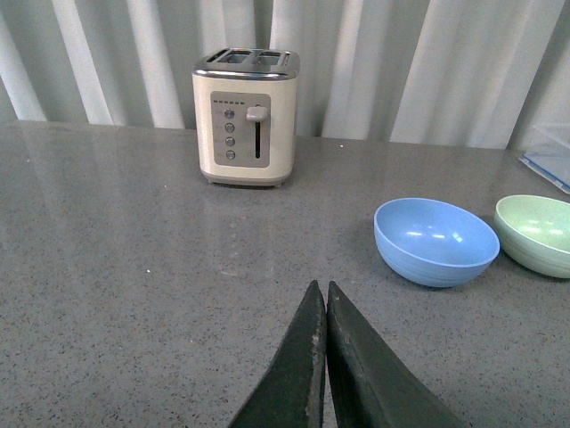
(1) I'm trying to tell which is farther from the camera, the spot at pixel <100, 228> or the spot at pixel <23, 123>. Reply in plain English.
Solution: The spot at pixel <23, 123> is more distant.
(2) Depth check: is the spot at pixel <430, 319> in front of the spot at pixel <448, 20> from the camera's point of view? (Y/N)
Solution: Y
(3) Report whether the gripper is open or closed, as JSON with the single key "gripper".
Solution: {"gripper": "closed"}
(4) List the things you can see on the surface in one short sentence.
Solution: There is a cream toaster, a blue bowl, a pale green bowl and part of a whitish, clear-looking object at the right edge.
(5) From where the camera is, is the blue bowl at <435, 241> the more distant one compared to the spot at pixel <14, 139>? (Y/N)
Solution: N
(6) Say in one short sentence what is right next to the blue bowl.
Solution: The pale green bowl is right next to the blue bowl, on its right.
